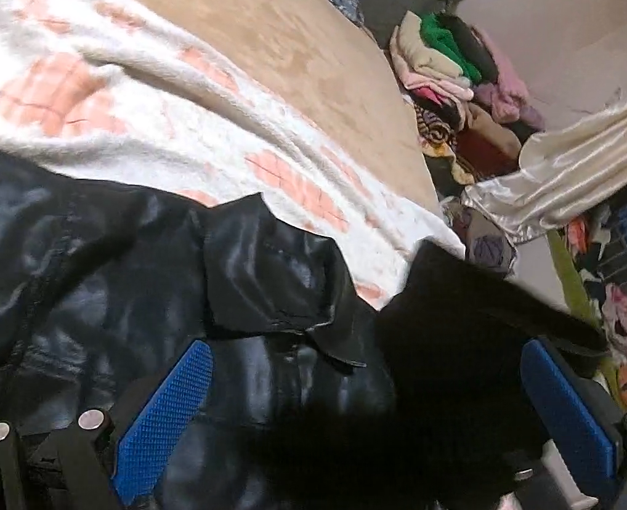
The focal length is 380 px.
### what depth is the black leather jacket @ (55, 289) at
approx. 7.7 inches

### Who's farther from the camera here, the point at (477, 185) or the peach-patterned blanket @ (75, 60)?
the point at (477, 185)

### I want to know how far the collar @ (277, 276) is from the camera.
approx. 14.6 inches

